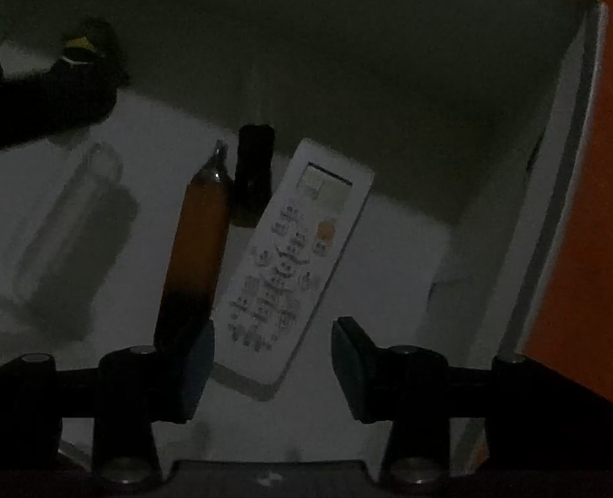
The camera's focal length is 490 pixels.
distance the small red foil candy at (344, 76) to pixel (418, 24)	not visible
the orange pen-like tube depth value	10 inches
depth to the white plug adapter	no white plug adapter in this image
